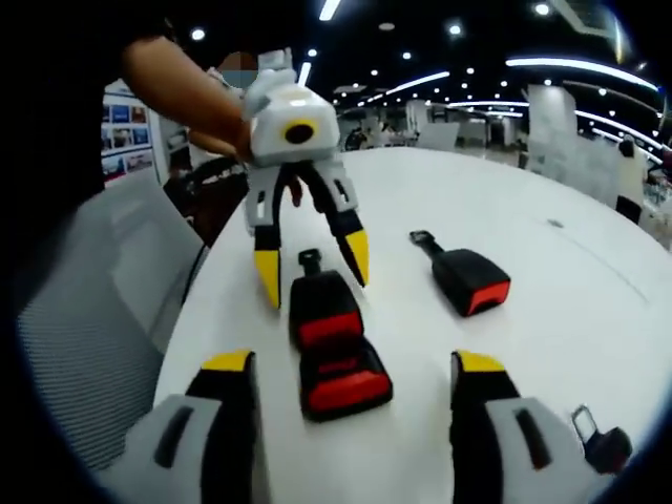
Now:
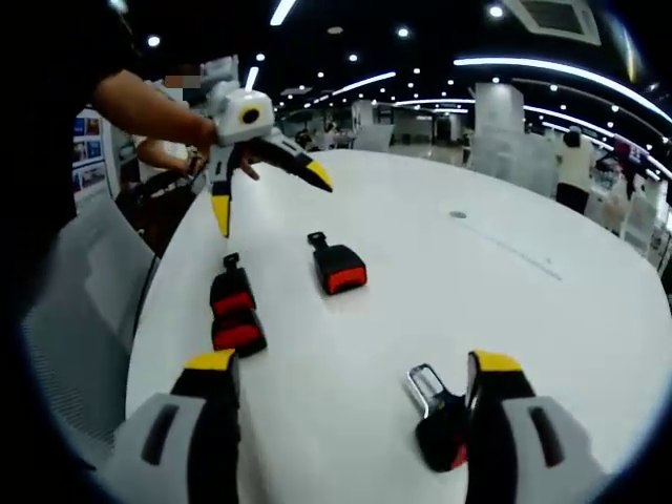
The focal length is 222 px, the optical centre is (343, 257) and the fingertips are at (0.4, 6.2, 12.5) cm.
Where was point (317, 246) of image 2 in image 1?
[428, 248]
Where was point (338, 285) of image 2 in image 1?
[480, 302]
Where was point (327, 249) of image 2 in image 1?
[444, 253]
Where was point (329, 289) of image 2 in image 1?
[466, 306]
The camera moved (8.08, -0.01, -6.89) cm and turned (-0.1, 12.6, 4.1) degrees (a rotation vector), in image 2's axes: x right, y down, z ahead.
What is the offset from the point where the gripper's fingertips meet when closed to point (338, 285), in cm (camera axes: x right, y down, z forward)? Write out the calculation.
In image 1: (480, 302)
Lens distortion: too large to triangulate
Depth ≈ 23.9 cm
Right of the camera = (x - centre x) * depth / focal length = (338 - 343) * 23.9 / 222 = -0.5 cm
Down from the camera = (y - centre y) * depth / focal length = (285 - 257) * 23.9 / 222 = 3.0 cm
From the fingertips = (right, down, depth) - fingertips = (-0.5, 3.0, 23.9) - (0.4, 6.2, 12.5) = (-0.9, -3.2, 11.4) cm
Is that point where the fingertips would close? no
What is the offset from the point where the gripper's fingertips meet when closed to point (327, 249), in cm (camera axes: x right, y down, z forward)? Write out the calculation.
In image 1: (444, 253)
Lens distortion: too large to triangulate
Depth ≈ 28.1 cm
Right of the camera = (x - centre x) * depth / focal length = (327 - 343) * 28.1 / 222 = -2.0 cm
Down from the camera = (y - centre y) * depth / focal length = (249 - 257) * 28.1 / 222 = -1.0 cm
From the fingertips = (right, down, depth) - fingertips = (-2.0, -1.0, 28.1) - (0.4, 6.2, 12.5) = (-2.4, -7.2, 15.6) cm
Is that point where the fingertips would close? no
